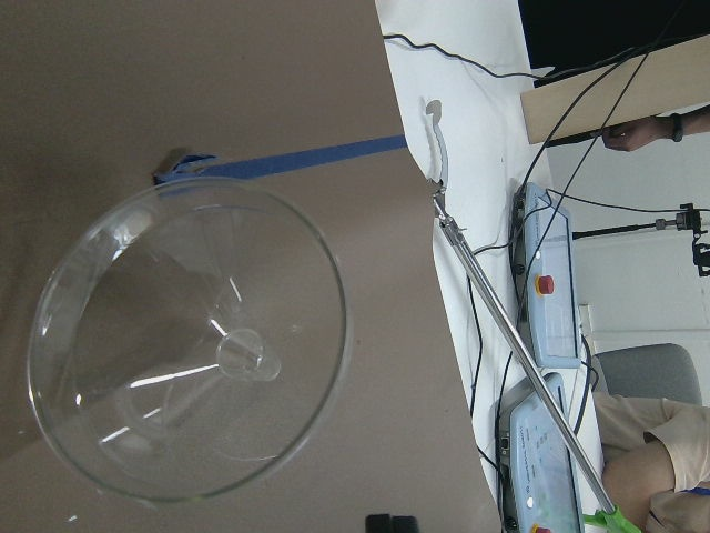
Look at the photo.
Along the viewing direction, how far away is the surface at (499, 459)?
702 millimetres

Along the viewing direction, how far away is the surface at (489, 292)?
657 millimetres

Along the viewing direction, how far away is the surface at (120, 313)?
215 millimetres

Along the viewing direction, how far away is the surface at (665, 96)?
794 millimetres

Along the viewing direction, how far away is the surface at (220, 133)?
264 millimetres

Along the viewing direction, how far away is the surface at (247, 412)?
255 millimetres

